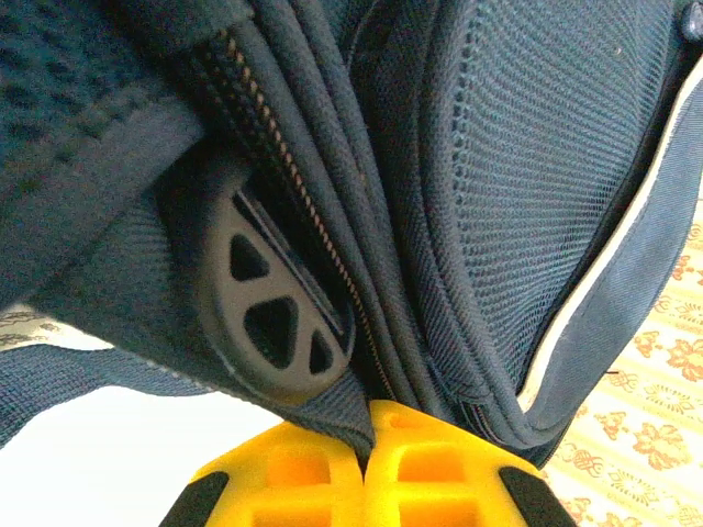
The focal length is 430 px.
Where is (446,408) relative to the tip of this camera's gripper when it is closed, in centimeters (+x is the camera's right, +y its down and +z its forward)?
(1.9, -0.1, 0.6)

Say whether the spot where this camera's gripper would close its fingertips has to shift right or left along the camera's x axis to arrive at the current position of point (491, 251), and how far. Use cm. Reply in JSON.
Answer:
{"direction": "right", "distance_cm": 3.0}

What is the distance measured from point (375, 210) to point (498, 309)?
0.153 ft

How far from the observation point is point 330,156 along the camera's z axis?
0.221 ft

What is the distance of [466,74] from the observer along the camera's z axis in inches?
3.18

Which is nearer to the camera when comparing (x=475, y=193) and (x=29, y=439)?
(x=475, y=193)

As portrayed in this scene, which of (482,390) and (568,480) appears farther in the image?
(568,480)

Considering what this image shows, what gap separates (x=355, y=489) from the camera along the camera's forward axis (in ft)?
0.198

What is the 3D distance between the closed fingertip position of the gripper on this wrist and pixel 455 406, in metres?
0.024

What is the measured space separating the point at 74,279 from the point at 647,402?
2.551 ft

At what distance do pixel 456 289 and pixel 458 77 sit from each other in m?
0.041

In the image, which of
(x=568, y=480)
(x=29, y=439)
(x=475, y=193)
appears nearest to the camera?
(x=475, y=193)

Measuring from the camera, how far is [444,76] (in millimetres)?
77

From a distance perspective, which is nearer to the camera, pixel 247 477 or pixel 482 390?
pixel 247 477

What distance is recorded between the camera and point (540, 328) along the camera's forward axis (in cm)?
12.7

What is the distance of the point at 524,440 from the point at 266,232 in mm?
100

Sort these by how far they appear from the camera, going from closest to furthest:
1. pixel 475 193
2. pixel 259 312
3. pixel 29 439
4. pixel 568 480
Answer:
1. pixel 259 312
2. pixel 475 193
3. pixel 29 439
4. pixel 568 480

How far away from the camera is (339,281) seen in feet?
0.248

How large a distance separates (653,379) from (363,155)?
751mm

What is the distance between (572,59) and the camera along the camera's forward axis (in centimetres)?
11.0

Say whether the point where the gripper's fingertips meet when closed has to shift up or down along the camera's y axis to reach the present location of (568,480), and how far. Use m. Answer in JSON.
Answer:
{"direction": "down", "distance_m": 0.290}

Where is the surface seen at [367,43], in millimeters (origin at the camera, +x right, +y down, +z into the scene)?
(2, -42, 80)

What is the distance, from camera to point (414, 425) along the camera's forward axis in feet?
0.252

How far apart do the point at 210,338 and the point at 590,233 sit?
0.129 meters

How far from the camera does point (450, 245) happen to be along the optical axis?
0.086 m

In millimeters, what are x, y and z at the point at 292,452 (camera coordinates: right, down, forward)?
(-11, 32, 72)

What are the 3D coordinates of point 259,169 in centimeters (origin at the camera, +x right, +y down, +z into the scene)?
(-1.4, -1.4, 6.3)
